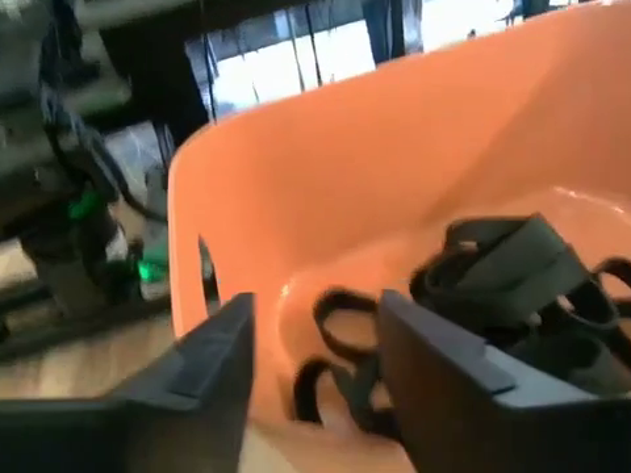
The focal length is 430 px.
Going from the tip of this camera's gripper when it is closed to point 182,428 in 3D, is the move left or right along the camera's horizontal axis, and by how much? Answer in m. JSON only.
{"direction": "left", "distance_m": 0.017}

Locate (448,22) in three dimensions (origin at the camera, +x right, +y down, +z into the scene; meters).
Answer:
(0.858, -1.386, 2.832)

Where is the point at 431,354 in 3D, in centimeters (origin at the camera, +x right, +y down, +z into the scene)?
(2.0, 2.0, 7.6)

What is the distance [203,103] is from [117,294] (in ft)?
1.121

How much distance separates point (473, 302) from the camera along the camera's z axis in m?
0.191

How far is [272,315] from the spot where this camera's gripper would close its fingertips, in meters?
0.153

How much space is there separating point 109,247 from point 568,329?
0.256 metres

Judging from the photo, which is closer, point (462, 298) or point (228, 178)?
point (462, 298)

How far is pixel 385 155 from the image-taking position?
261 millimetres

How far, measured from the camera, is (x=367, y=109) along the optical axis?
24.3 centimetres

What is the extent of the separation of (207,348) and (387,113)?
0.675 feet

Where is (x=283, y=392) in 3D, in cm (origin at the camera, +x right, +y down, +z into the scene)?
(-1.7, 8.3, 22.5)

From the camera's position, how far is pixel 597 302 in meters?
0.196

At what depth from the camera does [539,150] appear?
288mm

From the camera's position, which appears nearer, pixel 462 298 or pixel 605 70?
pixel 462 298

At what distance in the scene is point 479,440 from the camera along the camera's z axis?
2.47 inches

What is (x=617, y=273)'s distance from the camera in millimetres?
216

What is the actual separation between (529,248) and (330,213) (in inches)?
4.49

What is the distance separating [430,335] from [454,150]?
0.217 m

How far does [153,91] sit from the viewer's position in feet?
1.682

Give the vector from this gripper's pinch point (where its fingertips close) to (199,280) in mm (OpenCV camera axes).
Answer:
(-45, -2, 46)

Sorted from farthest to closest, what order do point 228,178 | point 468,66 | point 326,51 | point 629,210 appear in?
1. point 326,51
2. point 629,210
3. point 468,66
4. point 228,178

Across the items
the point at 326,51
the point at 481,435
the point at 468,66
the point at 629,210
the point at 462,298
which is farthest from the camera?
the point at 326,51

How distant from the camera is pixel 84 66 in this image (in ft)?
1.651

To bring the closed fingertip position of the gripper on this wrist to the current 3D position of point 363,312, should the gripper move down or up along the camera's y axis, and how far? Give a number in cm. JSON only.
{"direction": "down", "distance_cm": 2.7}

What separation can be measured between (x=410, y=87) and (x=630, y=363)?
17.1 centimetres
